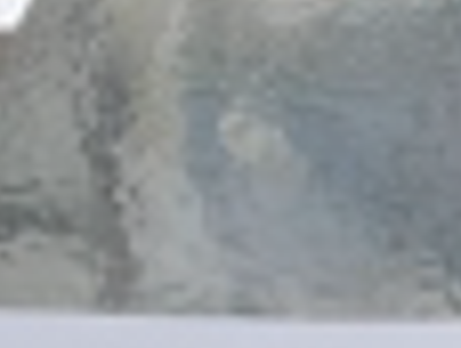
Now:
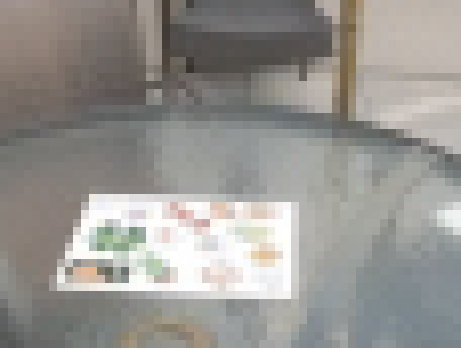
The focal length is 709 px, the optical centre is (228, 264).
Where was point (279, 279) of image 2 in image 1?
[6, 5]
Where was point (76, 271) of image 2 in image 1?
out of view
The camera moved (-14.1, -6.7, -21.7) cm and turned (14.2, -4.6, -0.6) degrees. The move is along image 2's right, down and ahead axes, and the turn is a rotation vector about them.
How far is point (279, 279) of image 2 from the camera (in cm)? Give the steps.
Same point in image 1: (6, 5)
Lens distortion: too large to triangulate
Depth by eye ≈ 64.3 cm
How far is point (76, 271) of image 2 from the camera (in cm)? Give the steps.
Same point in image 1: out of view, so can't triangulate
Depth by eye ≈ 64.9 cm
